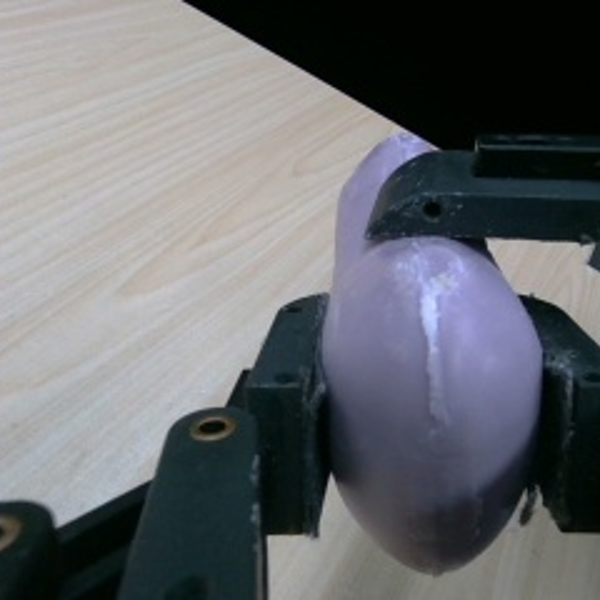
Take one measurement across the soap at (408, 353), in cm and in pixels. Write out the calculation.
Physical size ≈ 3.2 cm
Opposite edges: (323, 353), (541, 353)
Apparent size = 541 - 323 = 218 px
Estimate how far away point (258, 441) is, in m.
0.068
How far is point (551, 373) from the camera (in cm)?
8.0
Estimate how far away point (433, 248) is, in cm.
7.7
